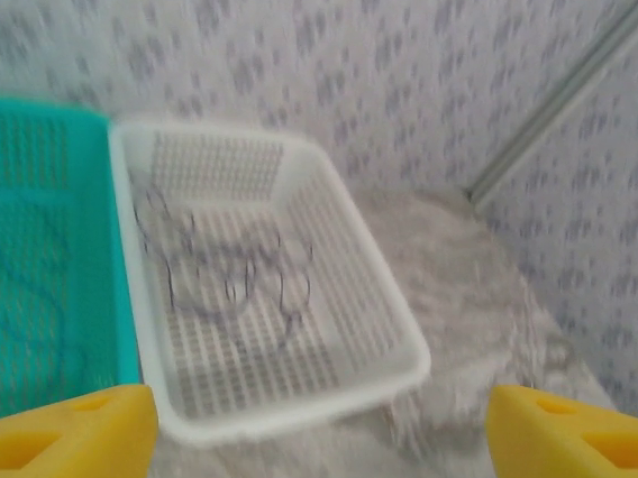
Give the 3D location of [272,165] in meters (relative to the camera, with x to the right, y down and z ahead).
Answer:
(-0.062, -0.097, 0.584)

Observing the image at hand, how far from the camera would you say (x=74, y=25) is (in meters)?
0.411

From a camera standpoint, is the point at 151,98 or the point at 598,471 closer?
the point at 598,471

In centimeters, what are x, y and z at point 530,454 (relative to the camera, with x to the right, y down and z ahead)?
(3.7, 3.8, 7.6)

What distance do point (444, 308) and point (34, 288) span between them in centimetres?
50.8

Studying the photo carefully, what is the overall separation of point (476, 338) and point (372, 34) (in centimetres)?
43.0

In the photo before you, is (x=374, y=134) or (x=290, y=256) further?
(x=374, y=134)

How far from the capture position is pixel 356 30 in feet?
1.735

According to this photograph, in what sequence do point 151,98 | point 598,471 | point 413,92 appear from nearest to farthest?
point 598,471, point 151,98, point 413,92

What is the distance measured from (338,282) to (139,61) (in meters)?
0.324

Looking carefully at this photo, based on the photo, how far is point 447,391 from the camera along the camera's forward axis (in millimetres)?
541

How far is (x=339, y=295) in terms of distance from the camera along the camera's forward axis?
51.7 cm

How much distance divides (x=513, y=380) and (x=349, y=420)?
0.267 meters

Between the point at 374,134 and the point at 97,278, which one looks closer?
the point at 97,278

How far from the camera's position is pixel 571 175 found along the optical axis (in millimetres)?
759

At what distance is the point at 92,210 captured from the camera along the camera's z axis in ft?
1.473

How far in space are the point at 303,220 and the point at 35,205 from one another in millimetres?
309

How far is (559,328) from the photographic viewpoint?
713 millimetres

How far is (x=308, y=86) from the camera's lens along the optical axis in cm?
56.7

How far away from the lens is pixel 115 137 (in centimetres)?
44.2

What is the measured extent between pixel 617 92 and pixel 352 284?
548mm

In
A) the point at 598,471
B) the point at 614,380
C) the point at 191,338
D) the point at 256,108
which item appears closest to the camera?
the point at 598,471

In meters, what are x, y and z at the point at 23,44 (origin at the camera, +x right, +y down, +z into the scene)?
(-0.278, -0.183, 0.408)
